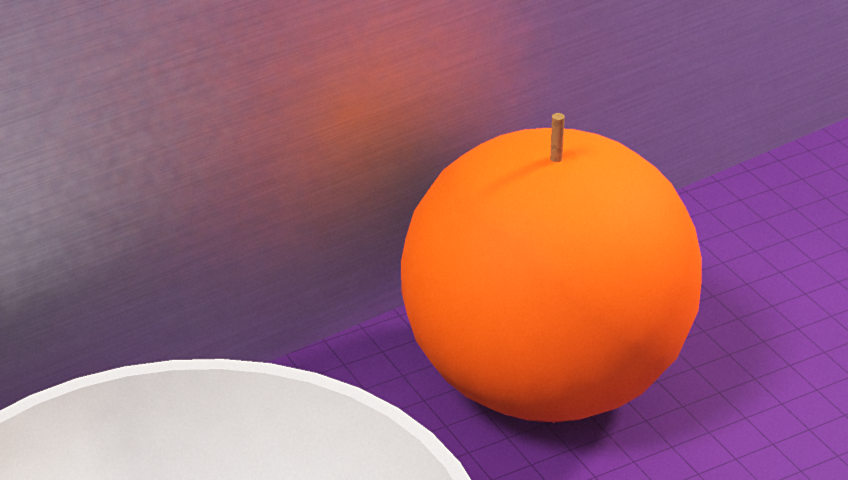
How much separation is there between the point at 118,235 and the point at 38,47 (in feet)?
0.16

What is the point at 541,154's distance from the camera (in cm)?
40.3

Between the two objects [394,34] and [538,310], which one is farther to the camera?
[394,34]

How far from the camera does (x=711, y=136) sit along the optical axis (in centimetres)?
49.3

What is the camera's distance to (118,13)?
14.62 inches

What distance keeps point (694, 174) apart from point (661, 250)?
0.343 ft

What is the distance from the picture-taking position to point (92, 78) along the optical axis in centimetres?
37.5

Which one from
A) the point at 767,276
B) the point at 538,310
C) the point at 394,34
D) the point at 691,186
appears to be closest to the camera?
the point at 538,310

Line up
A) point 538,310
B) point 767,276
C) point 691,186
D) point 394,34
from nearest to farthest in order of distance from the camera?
1. point 538,310
2. point 394,34
3. point 767,276
4. point 691,186

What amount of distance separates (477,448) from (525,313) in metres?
0.04

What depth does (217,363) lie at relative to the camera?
38.5 centimetres

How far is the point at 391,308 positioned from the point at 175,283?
2.43 inches

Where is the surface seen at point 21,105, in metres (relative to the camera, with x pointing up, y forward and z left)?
(0.025, 0.369, 0.074)

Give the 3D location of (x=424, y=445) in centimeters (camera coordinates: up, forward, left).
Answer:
(-3.8, 36.6, 0.0)

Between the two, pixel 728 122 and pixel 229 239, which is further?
pixel 728 122

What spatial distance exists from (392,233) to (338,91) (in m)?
0.04

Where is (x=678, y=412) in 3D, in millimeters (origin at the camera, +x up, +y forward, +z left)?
(-37, 427, -55)

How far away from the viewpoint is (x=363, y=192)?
1.418ft

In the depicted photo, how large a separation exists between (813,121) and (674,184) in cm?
4.7

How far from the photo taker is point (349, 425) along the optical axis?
37.9 centimetres

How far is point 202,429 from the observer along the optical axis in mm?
387

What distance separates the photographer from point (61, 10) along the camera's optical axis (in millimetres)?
364

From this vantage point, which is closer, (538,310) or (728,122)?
(538,310)
